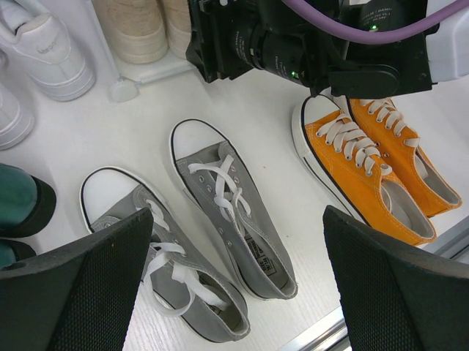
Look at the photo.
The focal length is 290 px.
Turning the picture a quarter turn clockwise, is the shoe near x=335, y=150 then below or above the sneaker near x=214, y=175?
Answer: below
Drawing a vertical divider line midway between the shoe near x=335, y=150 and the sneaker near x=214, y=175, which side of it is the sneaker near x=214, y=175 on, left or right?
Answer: left
